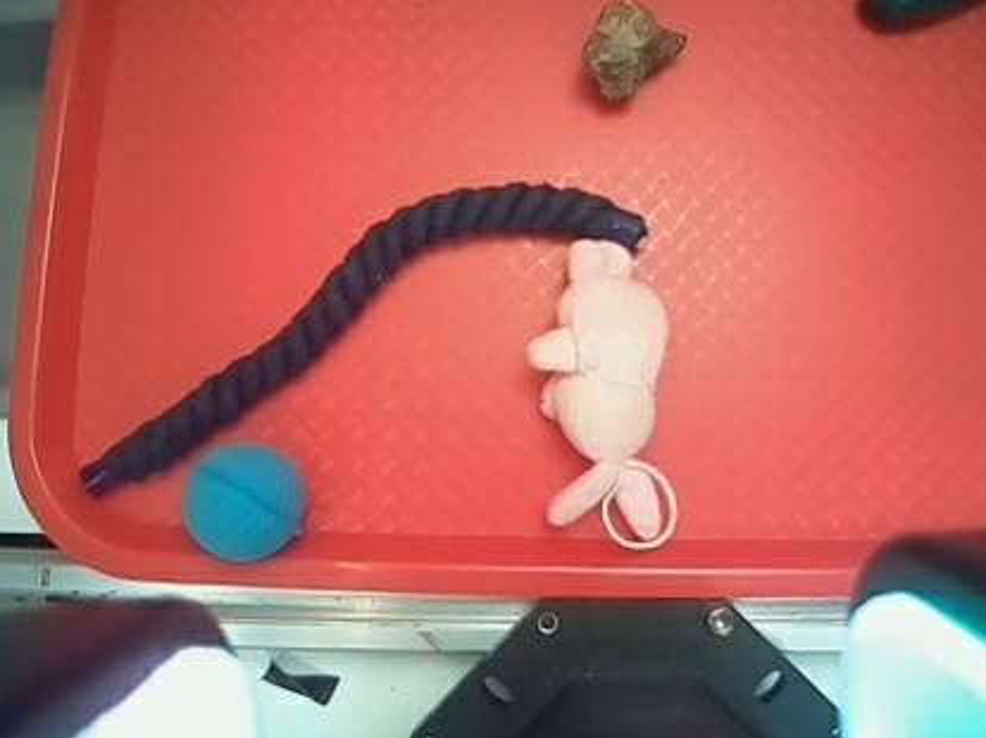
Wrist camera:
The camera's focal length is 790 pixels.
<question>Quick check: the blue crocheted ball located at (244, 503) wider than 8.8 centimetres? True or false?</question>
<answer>False</answer>
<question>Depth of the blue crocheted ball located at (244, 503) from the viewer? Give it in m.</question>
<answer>0.254 metres</answer>
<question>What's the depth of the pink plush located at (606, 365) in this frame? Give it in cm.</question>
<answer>26.9 centimetres</answer>
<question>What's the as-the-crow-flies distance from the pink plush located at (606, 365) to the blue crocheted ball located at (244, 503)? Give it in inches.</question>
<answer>5.0 inches</answer>
